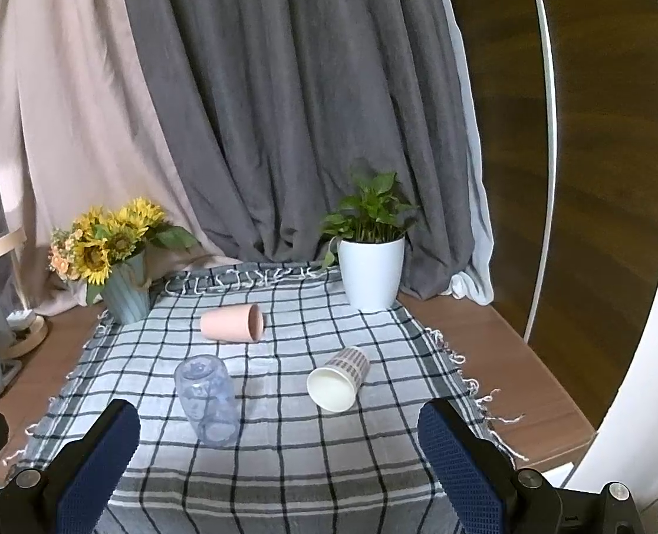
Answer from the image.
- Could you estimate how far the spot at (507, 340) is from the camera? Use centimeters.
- 63.6 centimeters
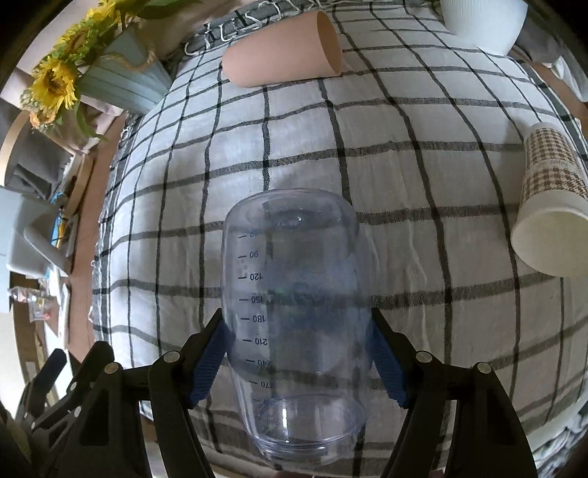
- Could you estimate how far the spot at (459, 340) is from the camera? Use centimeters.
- 10.5 centimeters
